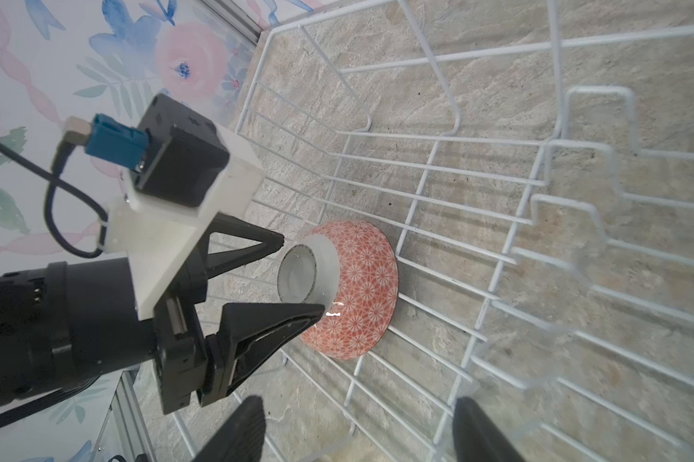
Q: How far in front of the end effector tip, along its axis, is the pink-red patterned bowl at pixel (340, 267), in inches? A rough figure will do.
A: 5 inches forward.
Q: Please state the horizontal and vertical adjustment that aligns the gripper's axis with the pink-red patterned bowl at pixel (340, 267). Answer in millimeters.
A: Shift 11 millimeters left and 37 millimeters down.
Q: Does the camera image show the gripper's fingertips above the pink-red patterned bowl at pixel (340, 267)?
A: No.
